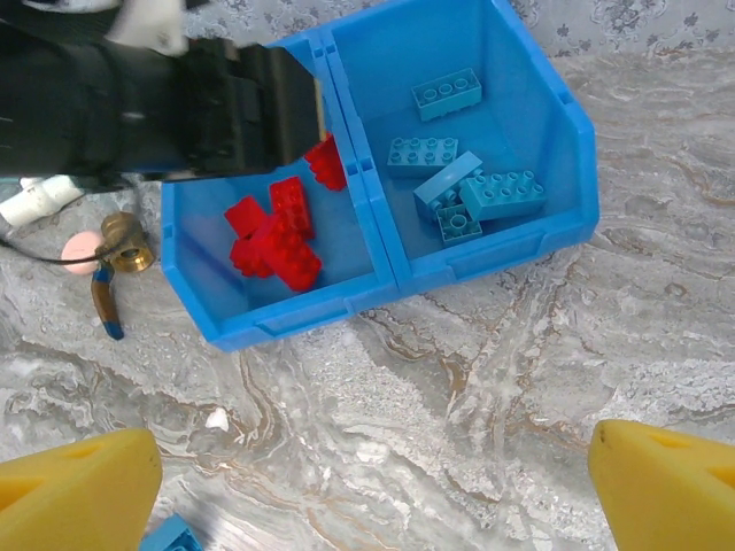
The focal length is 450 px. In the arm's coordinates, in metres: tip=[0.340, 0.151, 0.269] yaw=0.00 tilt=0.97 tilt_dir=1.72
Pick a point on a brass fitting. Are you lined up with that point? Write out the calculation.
Brass fitting: pixel (124, 247)
Going straight down, the gripper lands at: (454, 502)
Error right in the image ≈ -0.289 m
Error up in the image ≈ 0.225 m
Image right, in the arm's axes = (cos(yaw), sin(yaw)) = (cos(0.00), sin(0.00)) = (1.000, 0.000)
Image up, in the arm's axes = (-sin(yaw), cos(yaw)) = (0.000, 1.000)
Move = error right × image right + error up × image up = -0.289 × (1.000, 0.000) + 0.225 × (0.000, 1.000) = (-0.289, 0.225) m
New position = tip + move = (0.340, 0.151) + (-0.289, 0.225) = (0.051, 0.376) m
Distance to move = √((-0.289)² + 0.225²) = 0.366 m
Lined up (within 0.02 m)? 0.366 ≥ 0.02, so no
